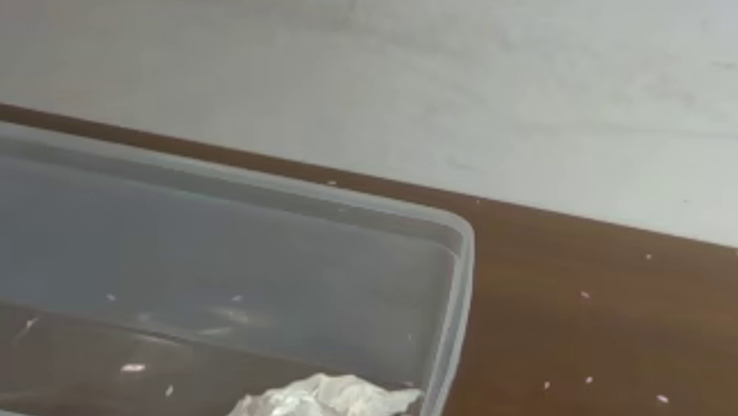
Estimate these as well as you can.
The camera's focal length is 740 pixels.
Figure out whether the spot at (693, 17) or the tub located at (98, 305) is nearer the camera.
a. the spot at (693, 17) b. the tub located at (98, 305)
b. the tub located at (98, 305)
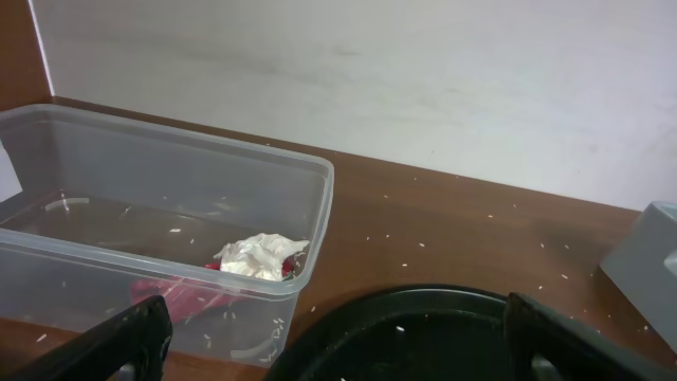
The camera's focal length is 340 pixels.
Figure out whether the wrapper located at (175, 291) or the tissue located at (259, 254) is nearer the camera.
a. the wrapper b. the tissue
a. the wrapper
